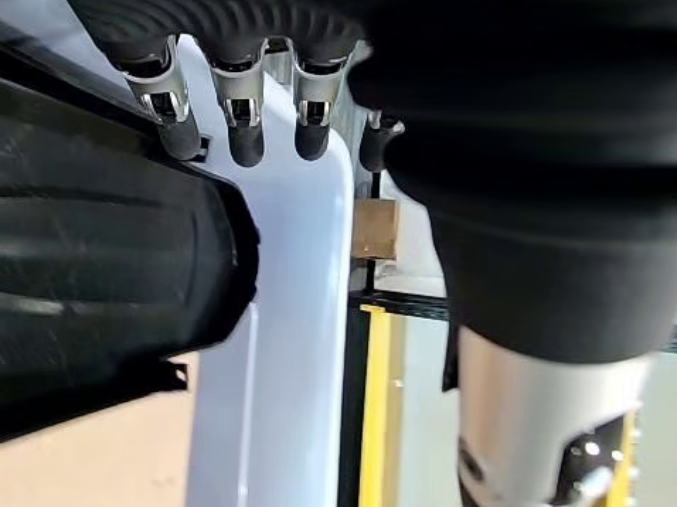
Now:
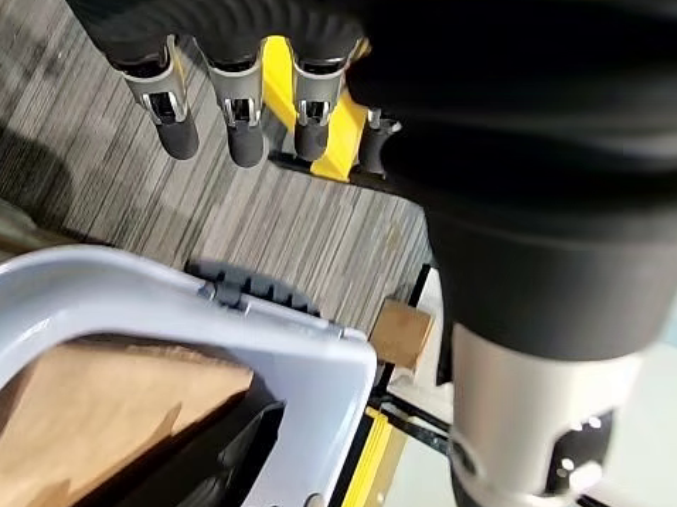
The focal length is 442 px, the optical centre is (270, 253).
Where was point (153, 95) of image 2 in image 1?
on the gripper
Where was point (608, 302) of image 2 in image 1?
on the gripper
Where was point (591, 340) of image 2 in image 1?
on the gripper
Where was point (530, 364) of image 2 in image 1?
on the gripper
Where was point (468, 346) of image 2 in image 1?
on the gripper
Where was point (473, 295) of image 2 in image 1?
on the gripper
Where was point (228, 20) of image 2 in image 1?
on the gripper
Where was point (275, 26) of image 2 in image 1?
on the gripper
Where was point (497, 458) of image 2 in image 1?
on the gripper
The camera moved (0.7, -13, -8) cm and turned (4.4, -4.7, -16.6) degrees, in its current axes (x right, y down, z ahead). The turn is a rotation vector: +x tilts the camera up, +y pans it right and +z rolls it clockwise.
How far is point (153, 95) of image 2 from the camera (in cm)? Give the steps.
Match in image 1: it moves with the camera, so can't triangulate
Estimated depth ~ 14.6 cm
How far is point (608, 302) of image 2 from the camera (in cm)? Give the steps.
Match in image 1: it moves with the camera, so can't triangulate
Estimated depth ~ 5.6 cm
